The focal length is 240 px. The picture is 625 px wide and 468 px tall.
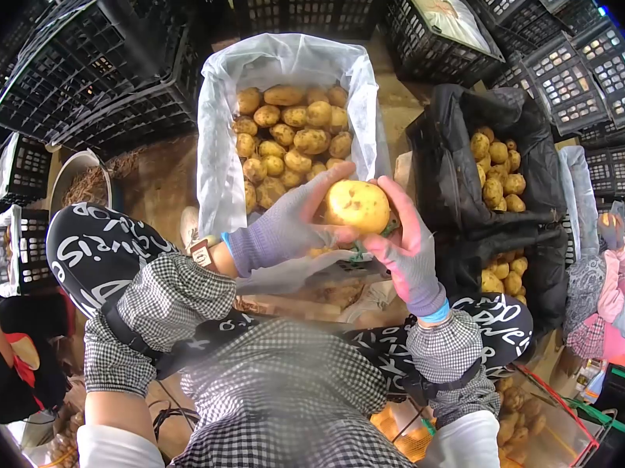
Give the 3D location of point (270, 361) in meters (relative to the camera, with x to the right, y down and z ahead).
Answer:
(-0.064, 0.191, 0.321)

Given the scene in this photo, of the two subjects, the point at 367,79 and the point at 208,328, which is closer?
the point at 208,328

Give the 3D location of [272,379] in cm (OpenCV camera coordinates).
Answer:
(-5.9, 21.3, 30.3)

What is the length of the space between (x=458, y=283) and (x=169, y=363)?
0.544m

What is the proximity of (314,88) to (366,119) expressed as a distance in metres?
0.209

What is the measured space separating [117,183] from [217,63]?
628mm

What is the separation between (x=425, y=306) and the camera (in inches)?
10.44

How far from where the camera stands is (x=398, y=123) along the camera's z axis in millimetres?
735

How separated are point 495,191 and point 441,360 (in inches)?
21.92

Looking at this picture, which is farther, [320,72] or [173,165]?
[173,165]

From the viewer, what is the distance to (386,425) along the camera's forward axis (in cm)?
53.9

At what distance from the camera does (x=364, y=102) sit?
1.387 ft

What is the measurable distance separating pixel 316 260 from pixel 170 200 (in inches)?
21.35

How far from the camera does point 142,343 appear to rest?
0.658ft

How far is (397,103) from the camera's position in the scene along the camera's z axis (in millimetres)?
755

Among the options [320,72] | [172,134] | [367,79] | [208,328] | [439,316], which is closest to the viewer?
[439,316]

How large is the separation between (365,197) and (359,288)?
1.521ft

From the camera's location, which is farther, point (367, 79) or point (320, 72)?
point (320, 72)

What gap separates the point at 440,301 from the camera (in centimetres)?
26.4

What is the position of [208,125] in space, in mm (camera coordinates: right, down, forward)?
(-192, -202, 383)

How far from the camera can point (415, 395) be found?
0.292 metres

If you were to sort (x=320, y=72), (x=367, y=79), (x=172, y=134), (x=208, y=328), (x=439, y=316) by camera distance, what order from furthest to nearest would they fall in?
1. (x=172, y=134)
2. (x=320, y=72)
3. (x=367, y=79)
4. (x=208, y=328)
5. (x=439, y=316)

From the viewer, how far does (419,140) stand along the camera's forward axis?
2.110ft
